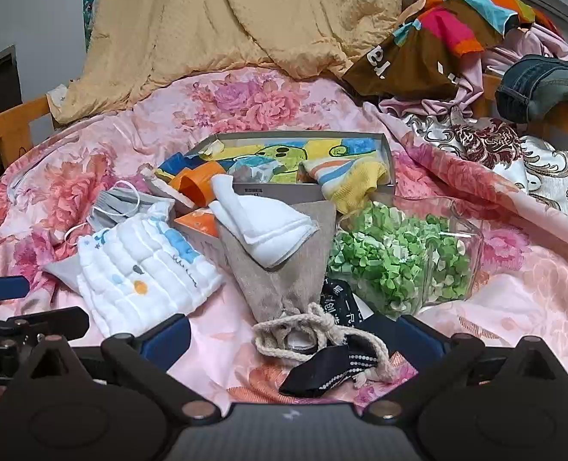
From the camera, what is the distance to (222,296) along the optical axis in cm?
28.7

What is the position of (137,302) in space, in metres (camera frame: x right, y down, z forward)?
(-0.119, 0.058, 0.235)

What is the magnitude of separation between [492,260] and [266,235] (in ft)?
0.729

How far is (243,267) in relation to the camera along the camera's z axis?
25.3cm

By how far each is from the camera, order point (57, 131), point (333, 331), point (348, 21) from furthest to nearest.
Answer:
point (348, 21) → point (57, 131) → point (333, 331)

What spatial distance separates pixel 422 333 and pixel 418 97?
26.22 inches

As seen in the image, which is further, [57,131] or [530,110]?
[57,131]

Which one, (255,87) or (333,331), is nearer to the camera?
(333,331)

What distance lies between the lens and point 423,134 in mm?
568

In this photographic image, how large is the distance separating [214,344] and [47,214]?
0.318 meters

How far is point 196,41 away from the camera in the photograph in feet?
2.824

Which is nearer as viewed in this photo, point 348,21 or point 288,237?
point 288,237

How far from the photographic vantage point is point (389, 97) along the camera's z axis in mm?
701

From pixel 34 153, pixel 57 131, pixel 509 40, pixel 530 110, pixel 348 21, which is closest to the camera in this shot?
pixel 530 110

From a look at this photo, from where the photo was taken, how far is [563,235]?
22.4cm

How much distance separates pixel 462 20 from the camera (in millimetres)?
524

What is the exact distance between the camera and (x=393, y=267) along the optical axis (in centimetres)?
25.1

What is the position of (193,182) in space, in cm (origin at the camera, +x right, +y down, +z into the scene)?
(-10.5, -5.6, 35.6)

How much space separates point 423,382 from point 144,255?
251 mm

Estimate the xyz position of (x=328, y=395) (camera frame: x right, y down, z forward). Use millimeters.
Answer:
(30, 112, 195)

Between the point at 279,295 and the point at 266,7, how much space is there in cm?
105.3

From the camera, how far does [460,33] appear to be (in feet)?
1.713

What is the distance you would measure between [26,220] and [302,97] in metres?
0.702
